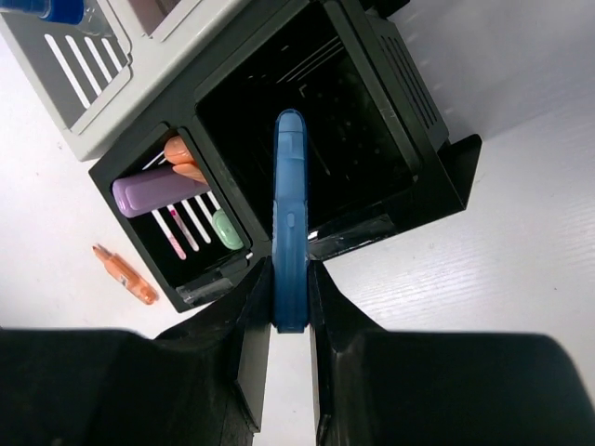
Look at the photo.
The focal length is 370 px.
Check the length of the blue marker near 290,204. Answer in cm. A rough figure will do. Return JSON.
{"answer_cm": 8}
